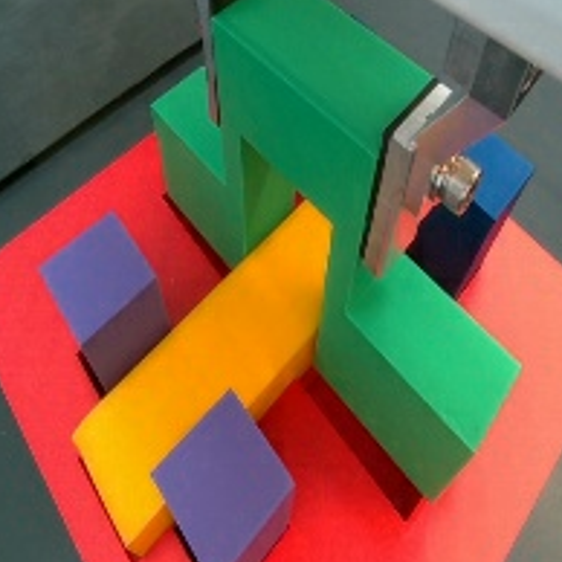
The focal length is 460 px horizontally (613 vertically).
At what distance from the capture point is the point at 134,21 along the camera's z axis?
332 millimetres

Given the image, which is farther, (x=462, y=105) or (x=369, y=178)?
(x=369, y=178)

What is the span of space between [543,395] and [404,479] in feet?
0.236

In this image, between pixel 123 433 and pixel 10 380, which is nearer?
pixel 123 433

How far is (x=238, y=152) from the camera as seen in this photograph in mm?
161

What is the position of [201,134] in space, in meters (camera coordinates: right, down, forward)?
(-0.035, -0.048, 0.195)

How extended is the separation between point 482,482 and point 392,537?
0.138 feet

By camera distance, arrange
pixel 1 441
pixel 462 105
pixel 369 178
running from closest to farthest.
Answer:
pixel 462 105 → pixel 369 178 → pixel 1 441

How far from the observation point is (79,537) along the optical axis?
0.569 feet

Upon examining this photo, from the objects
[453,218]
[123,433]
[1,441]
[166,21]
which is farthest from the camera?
[166,21]

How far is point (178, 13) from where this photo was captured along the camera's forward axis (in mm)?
349

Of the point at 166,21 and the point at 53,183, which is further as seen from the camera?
the point at 166,21

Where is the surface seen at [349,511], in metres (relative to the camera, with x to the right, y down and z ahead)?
(0.027, 0.068, 0.182)

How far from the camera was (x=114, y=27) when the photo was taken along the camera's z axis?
325 millimetres

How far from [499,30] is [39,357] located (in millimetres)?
202

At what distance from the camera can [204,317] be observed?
0.181m

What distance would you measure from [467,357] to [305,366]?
0.232 feet

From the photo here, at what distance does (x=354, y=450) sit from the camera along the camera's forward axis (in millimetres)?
191

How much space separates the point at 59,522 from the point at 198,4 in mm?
195

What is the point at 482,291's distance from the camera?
22.3 centimetres

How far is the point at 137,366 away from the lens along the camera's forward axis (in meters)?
0.173

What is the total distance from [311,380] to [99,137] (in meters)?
0.221

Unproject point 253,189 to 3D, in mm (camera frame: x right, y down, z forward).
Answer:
(-11, -27, 179)
